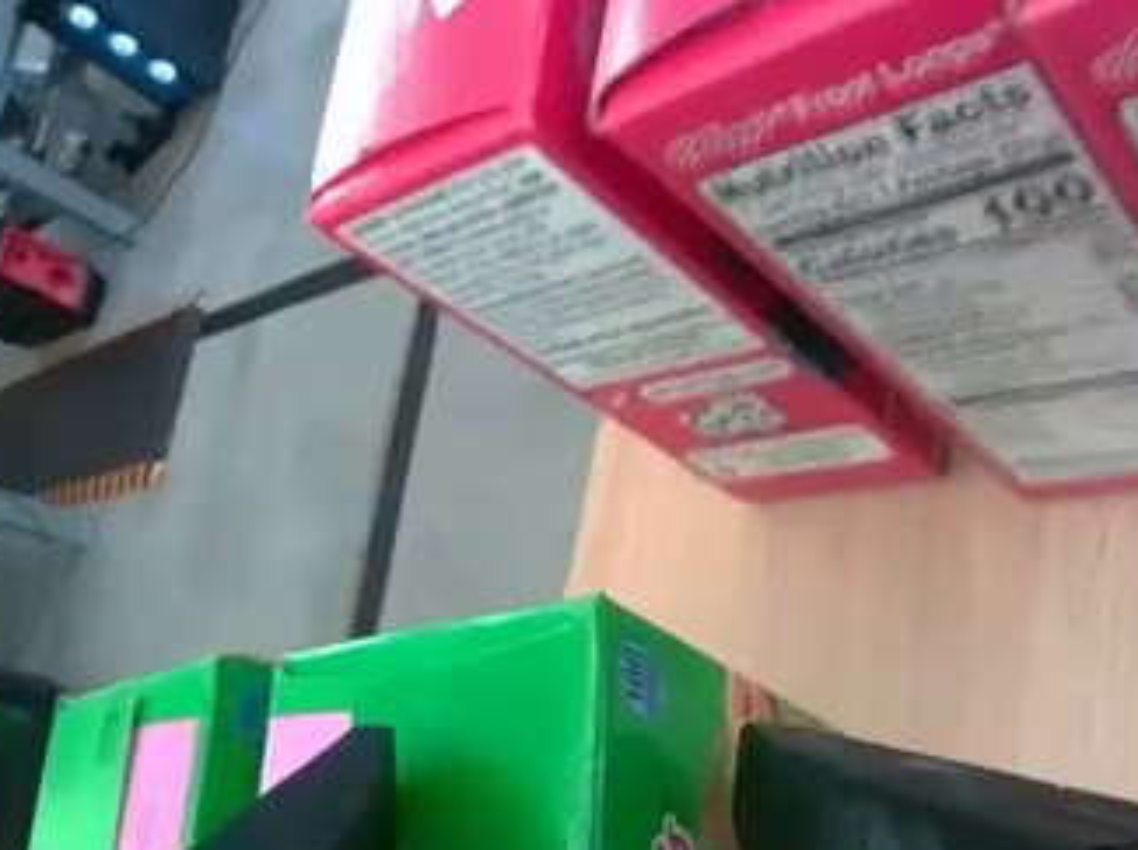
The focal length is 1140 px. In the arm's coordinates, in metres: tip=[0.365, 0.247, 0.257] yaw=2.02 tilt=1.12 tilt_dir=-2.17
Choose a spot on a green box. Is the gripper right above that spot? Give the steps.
Green box: at (159, 736)
Spot straight below the gripper: (567, 781)
Gap right in the picture ≈ -0.038 m
Gap up in the picture ≈ 0.009 m
Picture right, in the arm's axes = (cos(yaw), sin(yaw)) = (cos(2.02), sin(2.02)) = (-0.434, 0.901)
Picture up, in the arm's axes = (-sin(yaw), cos(yaw)) = (-0.901, -0.434)
Move = gap right × picture right + gap up × picture up = -0.038 × (-0.434, 0.901) + 0.009 × (-0.901, -0.434) = (0.008, -0.038) m
Target = tip + move = (0.365, 0.247) + (0.008, -0.038) = (0.373, 0.209) m
Distance to move = √(0.008² + (-0.038)²) = 0.039 m
Lined up (within 0.02 m)? 0.039 ≥ 0.02, so no
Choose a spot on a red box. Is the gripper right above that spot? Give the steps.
Red box: at (488, 204)
Spot straight below the gripper: (567, 781)
Gap right in the picture ≈ 0.001 m
Gap up in the picture ≈ 0.073 m
Picture right, in the arm's axes = (cos(yaw), sin(yaw)) = (cos(2.02), sin(2.02)) = (-0.434, 0.901)
Picture up, in the arm's axes = (-sin(yaw), cos(yaw)) = (-0.901, -0.434)
Move = gap right × picture right + gap up × picture up = 0.001 × (-0.434, 0.901) + 0.073 × (-0.901, -0.434) = (-0.066, -0.031) m
Target = tip + move = (0.365, 0.247) + (-0.066, -0.031) = (0.299, 0.216) m
Distance to move = √((-0.066)² + (-0.031)²) = 0.073 m
Lined up (within 0.02 m)? 0.073 ≥ 0.02, so no
